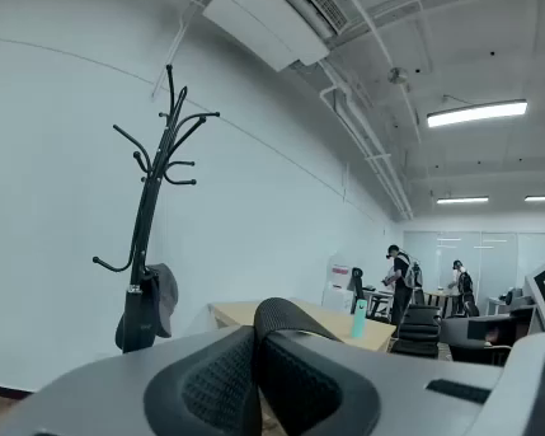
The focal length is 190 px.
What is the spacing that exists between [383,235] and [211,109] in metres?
4.55

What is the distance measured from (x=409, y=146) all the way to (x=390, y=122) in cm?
91.0

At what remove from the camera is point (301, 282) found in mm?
2080

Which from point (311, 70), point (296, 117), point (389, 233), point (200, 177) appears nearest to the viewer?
point (200, 177)

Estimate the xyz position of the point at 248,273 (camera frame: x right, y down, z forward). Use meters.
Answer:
(-0.201, 0.473, 1.571)

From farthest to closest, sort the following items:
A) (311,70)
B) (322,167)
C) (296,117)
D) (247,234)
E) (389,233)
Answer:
(389,233) → (322,167) → (296,117) → (311,70) → (247,234)

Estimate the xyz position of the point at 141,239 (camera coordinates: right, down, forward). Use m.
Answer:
(-0.428, 0.066, 0.547)

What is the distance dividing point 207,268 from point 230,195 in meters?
0.60

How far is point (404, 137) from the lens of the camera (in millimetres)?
3558

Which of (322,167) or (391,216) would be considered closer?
(322,167)

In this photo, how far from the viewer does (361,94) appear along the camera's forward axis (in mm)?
2266

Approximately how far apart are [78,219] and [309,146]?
93.50 inches

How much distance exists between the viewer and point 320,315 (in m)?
1.47

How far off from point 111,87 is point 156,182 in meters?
1.01

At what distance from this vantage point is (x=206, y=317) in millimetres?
1263

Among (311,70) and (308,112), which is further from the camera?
(308,112)

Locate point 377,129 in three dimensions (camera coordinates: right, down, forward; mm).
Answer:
(1614, -1366, 2668)

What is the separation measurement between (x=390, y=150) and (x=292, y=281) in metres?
2.90

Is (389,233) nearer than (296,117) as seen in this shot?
No

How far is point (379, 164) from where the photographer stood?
9.850 ft

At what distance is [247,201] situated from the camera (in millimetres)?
1614

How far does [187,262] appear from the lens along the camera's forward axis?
1208 millimetres

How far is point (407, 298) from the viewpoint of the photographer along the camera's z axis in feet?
9.69
